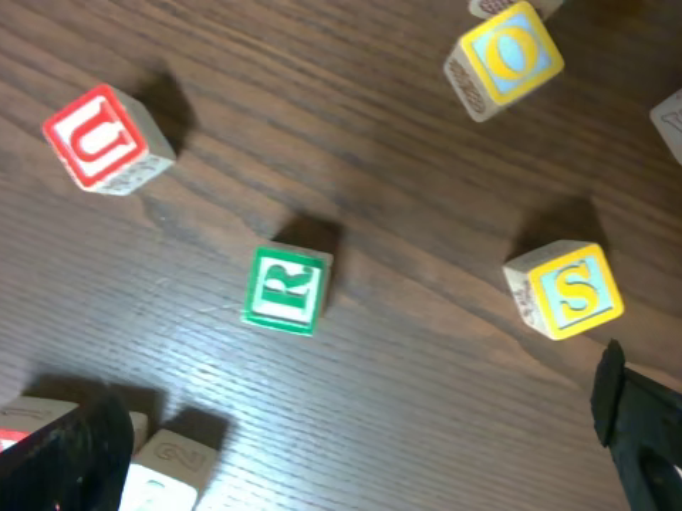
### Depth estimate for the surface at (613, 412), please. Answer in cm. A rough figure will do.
That's 9 centimeters.

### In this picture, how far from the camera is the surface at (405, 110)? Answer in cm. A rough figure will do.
Around 20 centimeters.

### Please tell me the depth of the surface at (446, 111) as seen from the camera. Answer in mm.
Maybe 198 millimeters.

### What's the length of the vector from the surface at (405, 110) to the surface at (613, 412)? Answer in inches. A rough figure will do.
Around 6 inches.

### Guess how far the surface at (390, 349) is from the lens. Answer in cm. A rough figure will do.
Estimated at 21 centimeters.

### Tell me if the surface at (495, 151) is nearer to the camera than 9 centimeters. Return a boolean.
False

